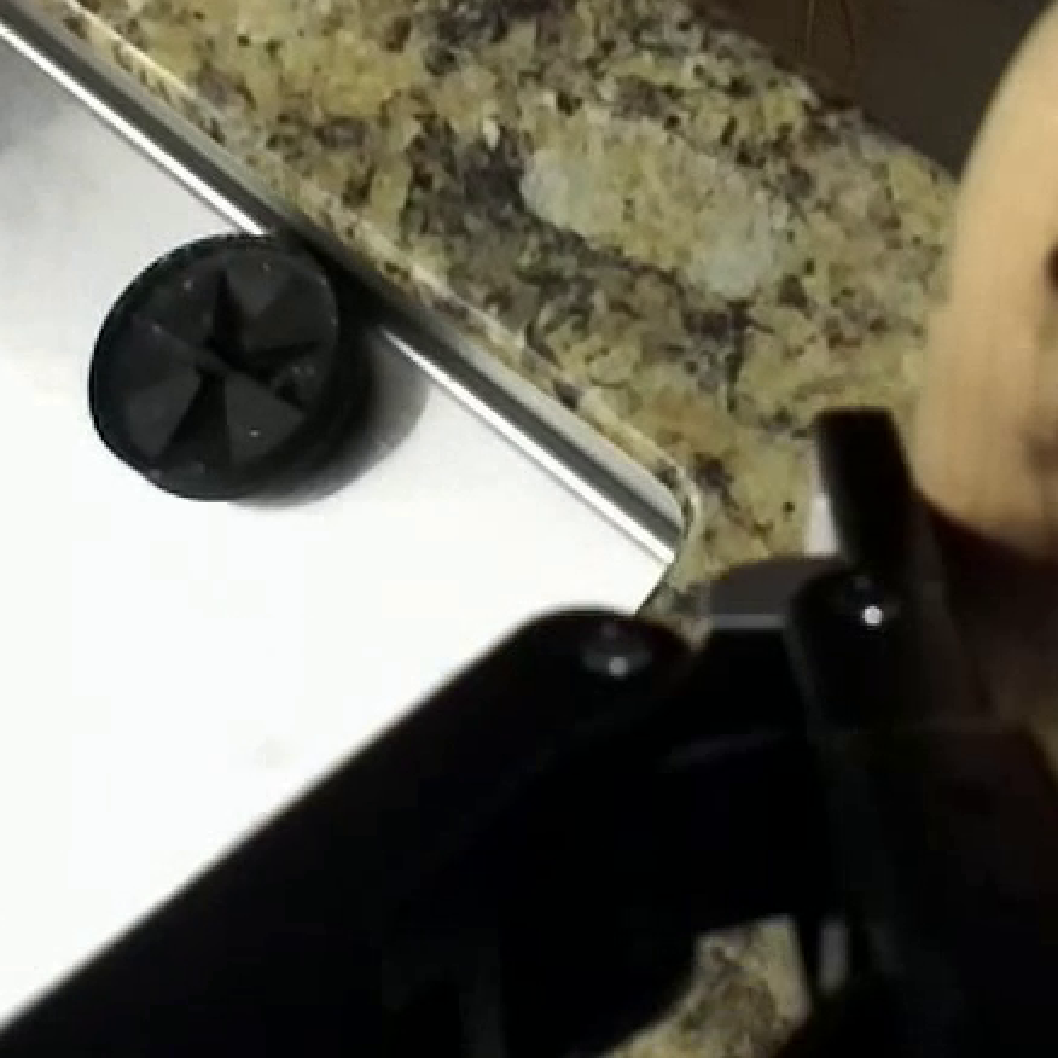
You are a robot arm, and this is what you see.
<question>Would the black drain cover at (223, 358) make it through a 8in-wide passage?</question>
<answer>Yes.</answer>
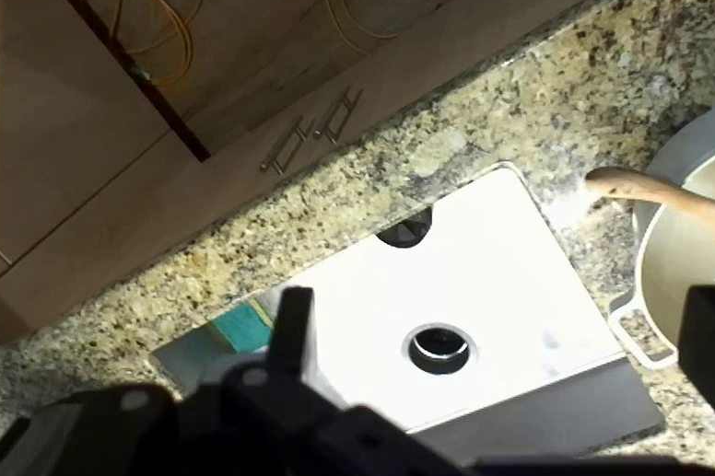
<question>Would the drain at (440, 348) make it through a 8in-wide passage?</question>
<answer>Yes.</answer>
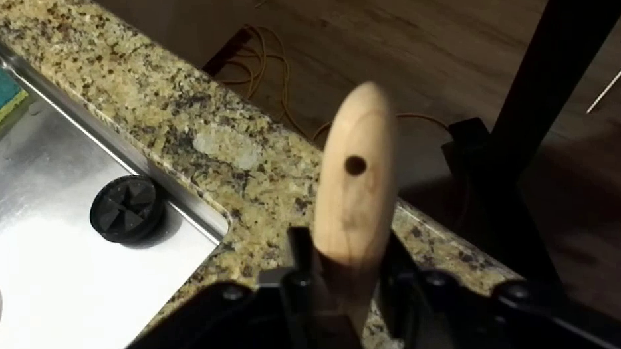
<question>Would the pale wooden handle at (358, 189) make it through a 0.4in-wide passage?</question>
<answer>No.</answer>
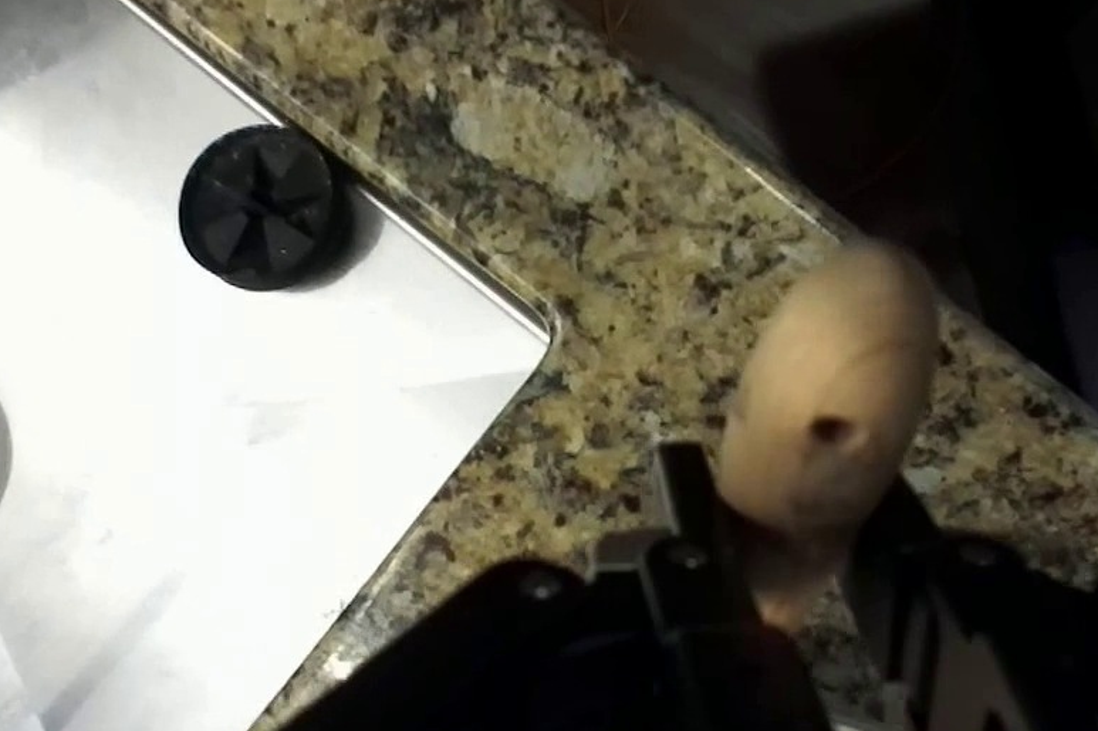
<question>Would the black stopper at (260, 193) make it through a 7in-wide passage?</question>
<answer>Yes.</answer>
